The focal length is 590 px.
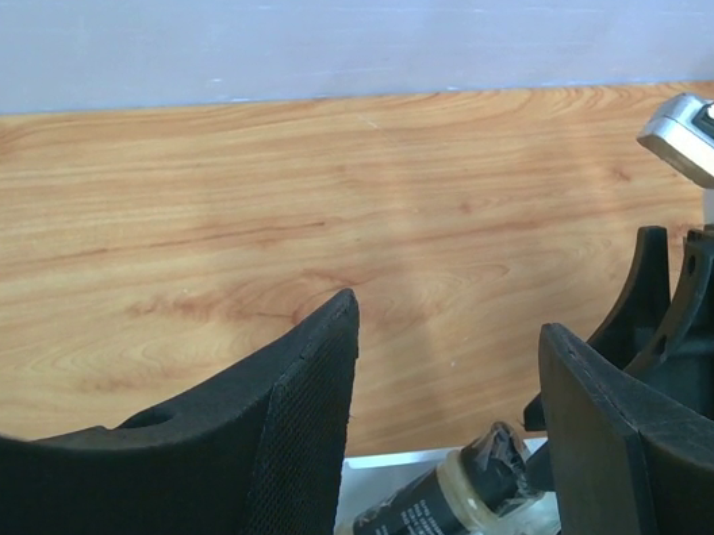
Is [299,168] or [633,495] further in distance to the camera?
[299,168]

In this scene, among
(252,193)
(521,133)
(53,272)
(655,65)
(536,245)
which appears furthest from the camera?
(655,65)

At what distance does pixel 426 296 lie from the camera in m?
0.380

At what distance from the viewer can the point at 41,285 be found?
1.113 ft

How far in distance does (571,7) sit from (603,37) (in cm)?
5.8

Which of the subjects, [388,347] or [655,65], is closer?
[388,347]

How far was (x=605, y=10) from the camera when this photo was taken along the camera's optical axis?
0.388 m

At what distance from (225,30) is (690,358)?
0.294 metres

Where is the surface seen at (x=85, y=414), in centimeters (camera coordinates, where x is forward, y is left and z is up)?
(32.1, 13.5, -7.4)

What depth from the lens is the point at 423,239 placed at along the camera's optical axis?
0.395m

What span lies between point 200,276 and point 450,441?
17.7cm

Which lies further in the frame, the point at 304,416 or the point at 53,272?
the point at 53,272

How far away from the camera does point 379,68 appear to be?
15.76 inches

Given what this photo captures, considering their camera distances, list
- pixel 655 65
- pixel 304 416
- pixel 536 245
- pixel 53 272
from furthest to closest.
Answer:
pixel 655 65, pixel 536 245, pixel 53 272, pixel 304 416

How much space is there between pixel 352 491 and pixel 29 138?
0.272m

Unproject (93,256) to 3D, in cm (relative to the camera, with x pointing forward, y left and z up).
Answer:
(35.0, 14.4, 0.7)

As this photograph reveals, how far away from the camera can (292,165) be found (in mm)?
395

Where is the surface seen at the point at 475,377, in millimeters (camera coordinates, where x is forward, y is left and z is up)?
(367, -76, -70)

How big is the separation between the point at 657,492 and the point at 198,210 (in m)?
0.341

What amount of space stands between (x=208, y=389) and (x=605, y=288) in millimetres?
374

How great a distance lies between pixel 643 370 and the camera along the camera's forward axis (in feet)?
0.690

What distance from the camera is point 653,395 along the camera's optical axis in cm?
9.1

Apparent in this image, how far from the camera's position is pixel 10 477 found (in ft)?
0.129
